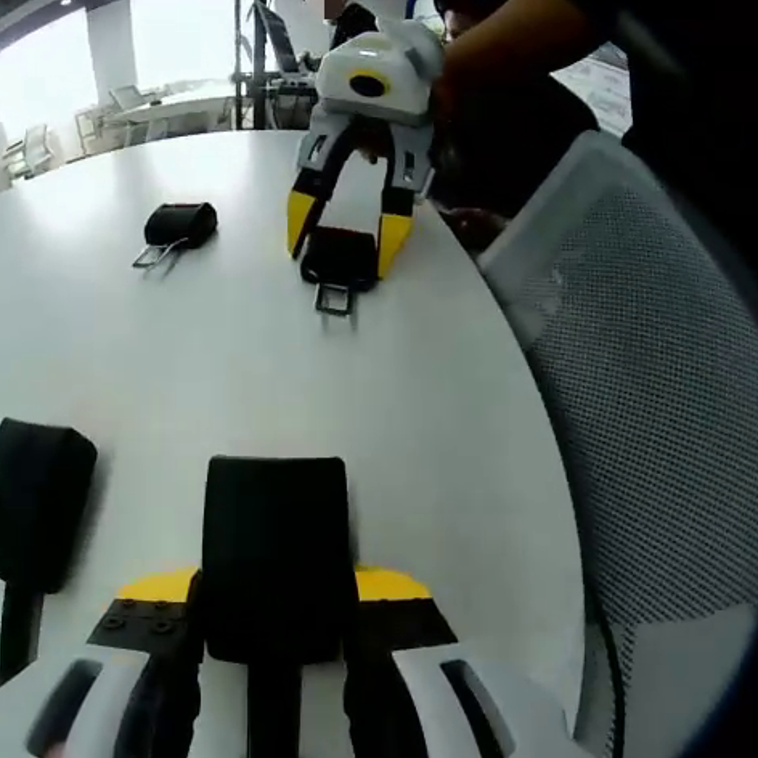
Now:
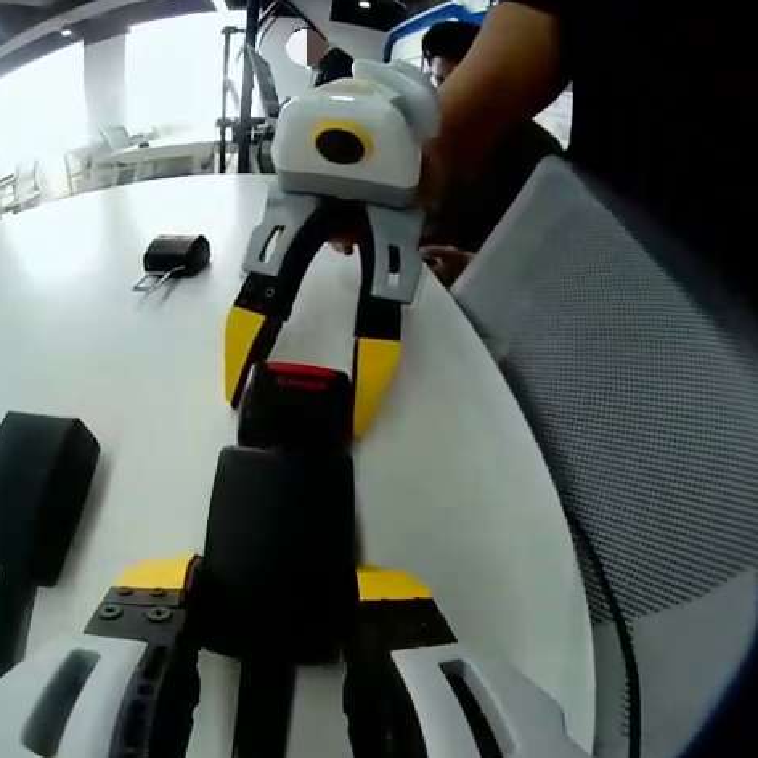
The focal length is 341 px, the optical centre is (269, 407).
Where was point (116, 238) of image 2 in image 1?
[129, 201]
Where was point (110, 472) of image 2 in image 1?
[109, 474]
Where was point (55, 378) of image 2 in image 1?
[55, 368]
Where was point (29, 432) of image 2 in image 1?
[23, 445]
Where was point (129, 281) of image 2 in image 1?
[132, 255]
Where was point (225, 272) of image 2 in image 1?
[235, 237]
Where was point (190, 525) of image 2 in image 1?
[189, 533]
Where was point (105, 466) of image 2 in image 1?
[104, 467]
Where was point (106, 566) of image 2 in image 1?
[109, 571]
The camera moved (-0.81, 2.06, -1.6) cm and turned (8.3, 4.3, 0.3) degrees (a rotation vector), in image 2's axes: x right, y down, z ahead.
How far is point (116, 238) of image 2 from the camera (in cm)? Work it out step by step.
Match in image 1: (129, 201)
Lens distortion: too large to triangulate
Estimated depth ~ 34.1 cm
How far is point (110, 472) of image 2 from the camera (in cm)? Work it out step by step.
Match in image 1: (109, 474)
Lens distortion: too large to triangulate
Estimated depth ~ 14.7 cm
